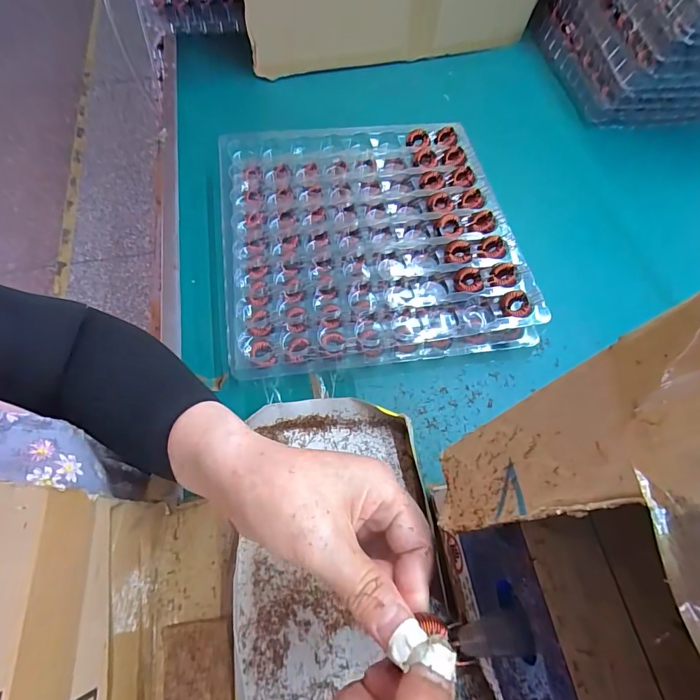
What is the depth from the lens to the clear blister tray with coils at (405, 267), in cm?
41.8
